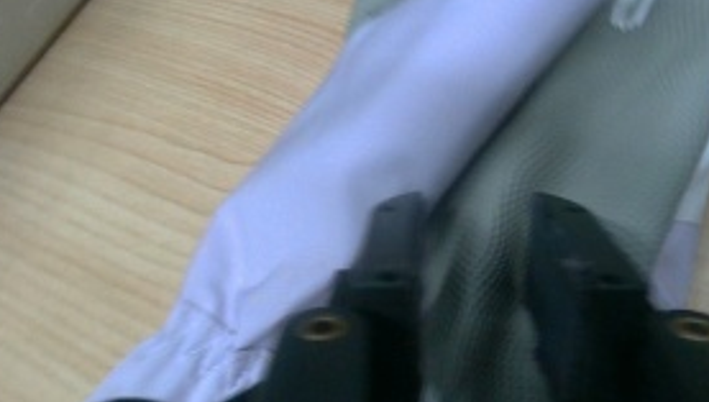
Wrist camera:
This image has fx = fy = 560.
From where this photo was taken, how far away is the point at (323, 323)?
7.3 cm
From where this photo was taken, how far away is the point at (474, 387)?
9.3 cm
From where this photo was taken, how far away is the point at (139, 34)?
23.3 cm
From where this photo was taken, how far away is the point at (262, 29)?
20.8 cm
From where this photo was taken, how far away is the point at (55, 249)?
19.0 cm
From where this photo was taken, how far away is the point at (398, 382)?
7.5 cm
